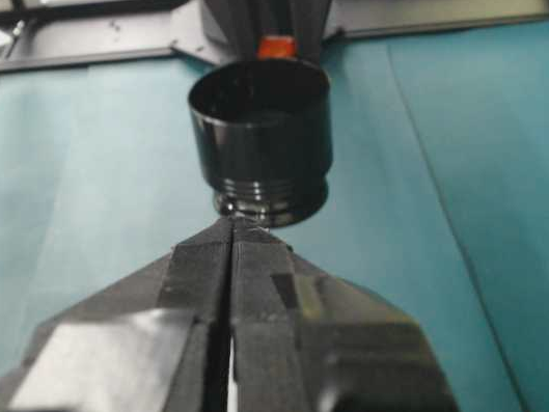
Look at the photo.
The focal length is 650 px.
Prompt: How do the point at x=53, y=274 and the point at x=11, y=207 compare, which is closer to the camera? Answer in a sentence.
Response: Measured from the camera, the closer of the point at x=53, y=274 and the point at x=11, y=207 is the point at x=53, y=274.

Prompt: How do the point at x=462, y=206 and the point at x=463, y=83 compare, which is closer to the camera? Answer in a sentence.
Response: Measured from the camera, the closer of the point at x=462, y=206 and the point at x=463, y=83 is the point at x=462, y=206.

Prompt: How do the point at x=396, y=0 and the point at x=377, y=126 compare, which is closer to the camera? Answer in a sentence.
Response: Measured from the camera, the closer of the point at x=396, y=0 and the point at x=377, y=126 is the point at x=377, y=126.

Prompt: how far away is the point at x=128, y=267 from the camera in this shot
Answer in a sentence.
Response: The point at x=128, y=267 lies at roughly 52.1 centimeters from the camera.

